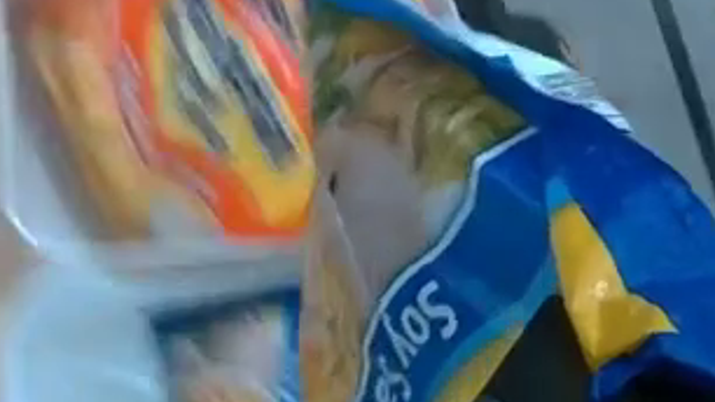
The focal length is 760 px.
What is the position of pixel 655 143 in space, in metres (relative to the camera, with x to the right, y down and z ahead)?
(0.741, -0.143, 1.783)

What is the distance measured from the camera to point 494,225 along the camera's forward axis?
104 millimetres

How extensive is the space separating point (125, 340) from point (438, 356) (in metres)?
0.263

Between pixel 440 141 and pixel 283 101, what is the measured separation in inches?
7.55

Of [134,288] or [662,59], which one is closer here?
[134,288]

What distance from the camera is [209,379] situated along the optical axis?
0.327 m

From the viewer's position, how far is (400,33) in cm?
12.7

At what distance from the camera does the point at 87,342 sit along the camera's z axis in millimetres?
331

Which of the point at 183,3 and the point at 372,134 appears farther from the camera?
the point at 183,3

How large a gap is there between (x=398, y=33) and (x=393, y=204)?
0.098 feet

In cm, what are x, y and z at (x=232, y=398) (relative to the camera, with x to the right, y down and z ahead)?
(-4.9, 8.1, 32.1)

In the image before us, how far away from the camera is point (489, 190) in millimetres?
105

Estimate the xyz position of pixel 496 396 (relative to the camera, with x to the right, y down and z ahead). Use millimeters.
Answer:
(14, 19, 72)

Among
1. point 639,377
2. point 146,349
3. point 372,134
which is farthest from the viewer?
point 146,349

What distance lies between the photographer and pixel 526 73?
0.351 ft

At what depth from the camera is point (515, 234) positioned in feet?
0.335

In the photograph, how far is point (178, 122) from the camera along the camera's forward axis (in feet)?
1.013

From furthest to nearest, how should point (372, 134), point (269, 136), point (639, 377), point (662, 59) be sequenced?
point (662, 59) > point (269, 136) > point (372, 134) > point (639, 377)

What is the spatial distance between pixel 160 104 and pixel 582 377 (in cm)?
25.8

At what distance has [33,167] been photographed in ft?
1.197

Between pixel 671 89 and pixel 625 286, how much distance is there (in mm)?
1990

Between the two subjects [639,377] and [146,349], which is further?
[146,349]

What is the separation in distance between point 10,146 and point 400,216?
29.7 centimetres
